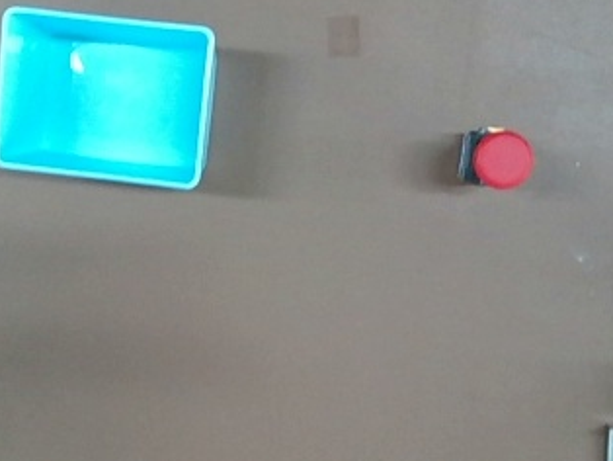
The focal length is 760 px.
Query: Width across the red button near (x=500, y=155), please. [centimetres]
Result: roughly 3.9 cm
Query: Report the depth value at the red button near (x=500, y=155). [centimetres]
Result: roughly 49.2 cm
